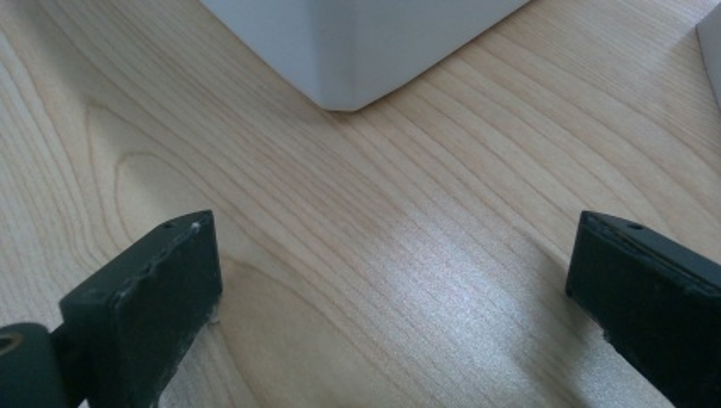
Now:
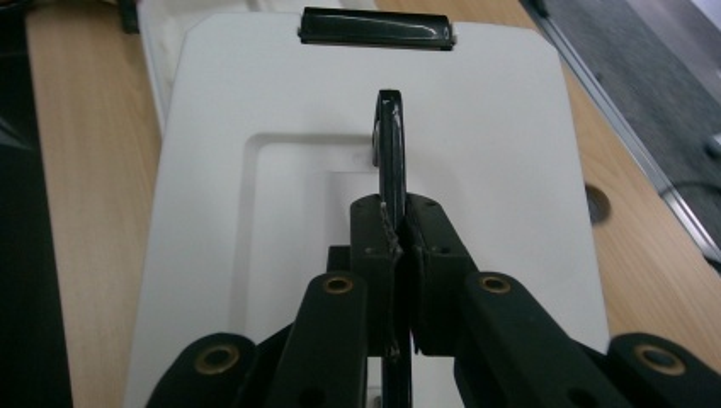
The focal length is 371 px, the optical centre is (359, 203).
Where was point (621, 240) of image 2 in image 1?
out of view
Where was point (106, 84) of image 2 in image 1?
out of view
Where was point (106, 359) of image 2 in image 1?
out of view
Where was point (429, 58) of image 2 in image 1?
out of view
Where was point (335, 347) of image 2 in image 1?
on the gripper
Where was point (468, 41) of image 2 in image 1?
out of view
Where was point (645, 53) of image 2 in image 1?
out of view
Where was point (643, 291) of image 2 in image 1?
out of view
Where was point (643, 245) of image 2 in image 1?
out of view
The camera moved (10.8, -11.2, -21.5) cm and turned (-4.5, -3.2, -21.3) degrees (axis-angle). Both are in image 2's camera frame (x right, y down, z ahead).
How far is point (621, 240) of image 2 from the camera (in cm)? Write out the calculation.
Match in image 1: out of view, so can't triangulate
Depth by eye ≈ 38.7 cm
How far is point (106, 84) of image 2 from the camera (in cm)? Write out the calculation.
Match in image 1: out of view, so can't triangulate
Depth by eye ≈ 40.0 cm
